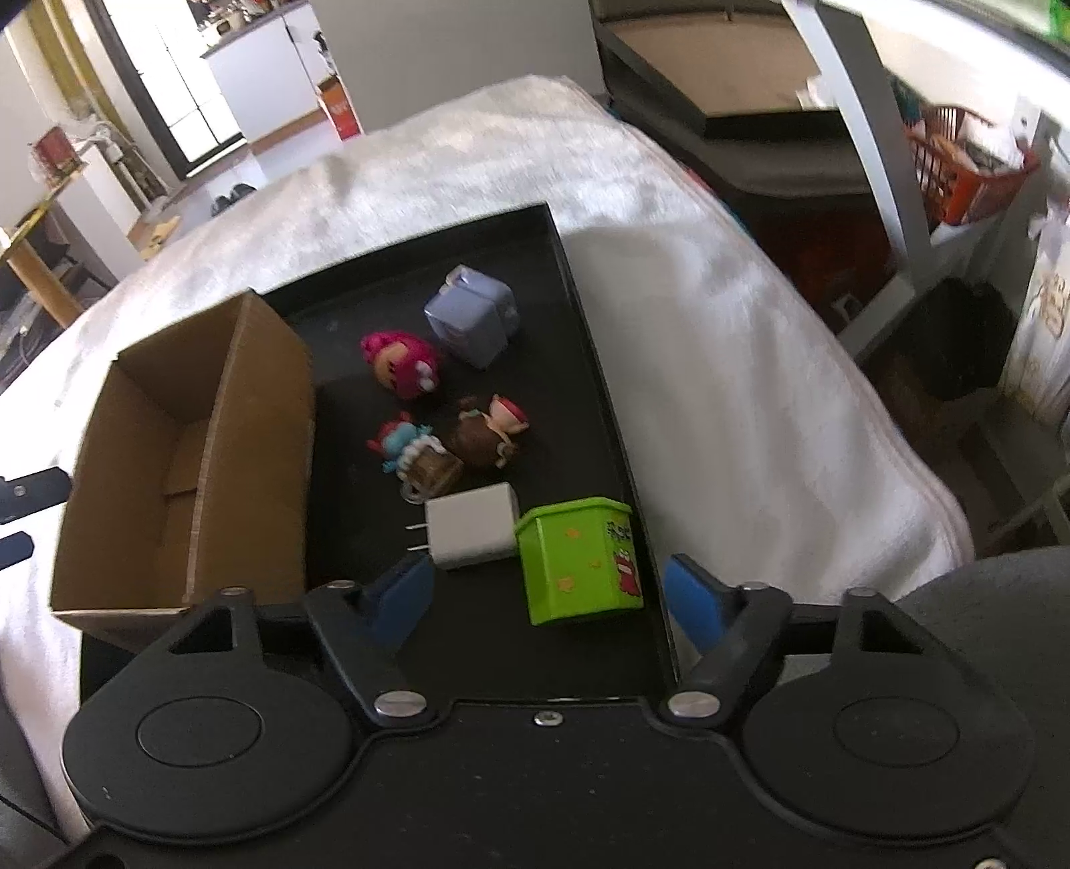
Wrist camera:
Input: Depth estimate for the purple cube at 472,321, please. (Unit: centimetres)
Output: Depth: 27.3 centimetres.
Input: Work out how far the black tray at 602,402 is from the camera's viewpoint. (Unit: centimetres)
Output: I'd estimate 26.5 centimetres.
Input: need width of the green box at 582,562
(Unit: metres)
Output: It measures about 0.049 metres.
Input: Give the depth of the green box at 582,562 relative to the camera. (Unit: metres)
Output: Close to 0.195 metres.
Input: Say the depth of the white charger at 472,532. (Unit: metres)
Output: 0.235 metres, roughly.
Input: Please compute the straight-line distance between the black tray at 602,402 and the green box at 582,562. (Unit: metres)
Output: approx 0.100 metres
